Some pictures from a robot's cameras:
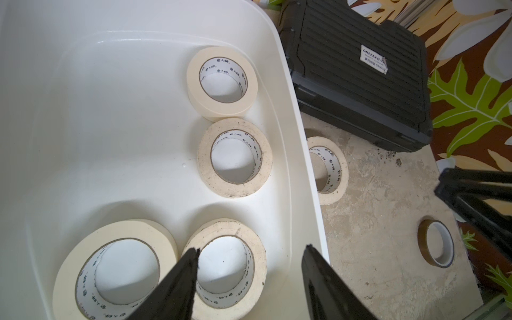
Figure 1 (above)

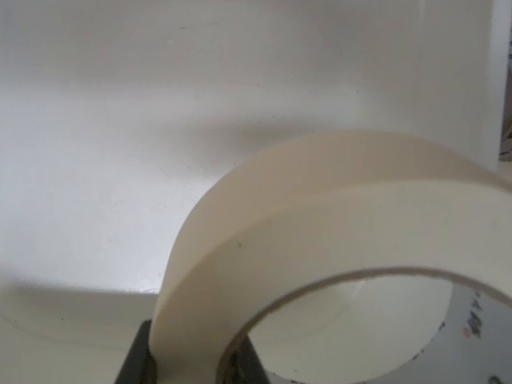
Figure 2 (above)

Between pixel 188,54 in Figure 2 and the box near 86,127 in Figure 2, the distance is 4 inches.
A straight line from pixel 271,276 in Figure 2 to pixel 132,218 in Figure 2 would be 7 inches long.
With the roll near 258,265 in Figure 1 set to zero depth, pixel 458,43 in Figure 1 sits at 9 inches.
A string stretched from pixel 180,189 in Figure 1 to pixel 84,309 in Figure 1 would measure 6 inches.
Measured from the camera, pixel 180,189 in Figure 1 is 11 inches away.
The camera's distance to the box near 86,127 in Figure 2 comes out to 8 inches.
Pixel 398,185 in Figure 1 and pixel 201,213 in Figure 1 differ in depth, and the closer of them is pixel 201,213 in Figure 1.
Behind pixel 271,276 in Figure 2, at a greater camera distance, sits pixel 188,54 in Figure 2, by 6 inches.
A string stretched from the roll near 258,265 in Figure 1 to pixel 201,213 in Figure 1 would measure 4 inches.
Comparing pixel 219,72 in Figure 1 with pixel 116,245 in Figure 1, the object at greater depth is pixel 219,72 in Figure 1.
